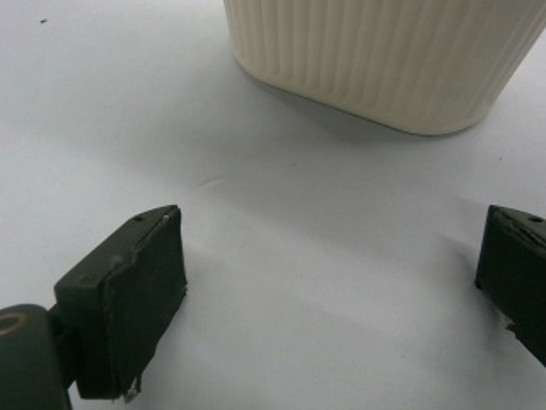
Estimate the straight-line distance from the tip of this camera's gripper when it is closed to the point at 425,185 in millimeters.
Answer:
34

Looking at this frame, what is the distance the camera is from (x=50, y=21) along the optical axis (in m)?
0.157

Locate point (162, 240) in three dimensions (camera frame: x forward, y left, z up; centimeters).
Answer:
(8.0, 2.3, -0.7)

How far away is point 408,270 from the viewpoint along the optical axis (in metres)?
0.100

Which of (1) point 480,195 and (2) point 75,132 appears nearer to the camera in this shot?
(1) point 480,195

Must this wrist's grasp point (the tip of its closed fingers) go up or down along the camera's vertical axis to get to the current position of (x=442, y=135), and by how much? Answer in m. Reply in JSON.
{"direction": "up", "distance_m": 0.032}

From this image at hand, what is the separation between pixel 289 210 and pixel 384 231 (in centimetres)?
2.9

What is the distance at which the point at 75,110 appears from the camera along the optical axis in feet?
0.440

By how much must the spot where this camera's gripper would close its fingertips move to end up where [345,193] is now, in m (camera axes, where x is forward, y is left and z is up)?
(0.001, -0.006, 0.012)

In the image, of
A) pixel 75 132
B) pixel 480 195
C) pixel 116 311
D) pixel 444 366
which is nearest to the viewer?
pixel 116 311

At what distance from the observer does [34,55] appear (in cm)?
14.8

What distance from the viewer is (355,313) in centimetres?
9.6

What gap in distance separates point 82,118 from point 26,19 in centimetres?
6.4

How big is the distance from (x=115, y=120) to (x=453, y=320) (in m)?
0.123

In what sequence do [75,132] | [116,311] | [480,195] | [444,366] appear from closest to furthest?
1. [116,311]
2. [444,366]
3. [480,195]
4. [75,132]

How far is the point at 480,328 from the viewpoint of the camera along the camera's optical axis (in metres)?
0.092

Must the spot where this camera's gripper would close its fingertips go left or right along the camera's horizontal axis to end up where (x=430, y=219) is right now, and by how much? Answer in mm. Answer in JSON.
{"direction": "right", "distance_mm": 30}

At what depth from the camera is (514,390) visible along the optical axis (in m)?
0.085

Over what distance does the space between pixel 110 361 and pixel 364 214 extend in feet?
0.245

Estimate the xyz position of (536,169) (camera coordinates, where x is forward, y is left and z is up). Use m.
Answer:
(0.112, -0.084, 0.011)

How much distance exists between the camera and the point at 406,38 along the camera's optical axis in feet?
0.305

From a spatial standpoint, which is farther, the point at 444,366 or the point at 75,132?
the point at 75,132

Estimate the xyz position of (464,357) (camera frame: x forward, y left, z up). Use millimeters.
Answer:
(89, -48, -38)

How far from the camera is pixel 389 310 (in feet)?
0.313

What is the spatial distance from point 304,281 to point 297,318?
10mm

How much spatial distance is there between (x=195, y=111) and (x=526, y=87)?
120 mm
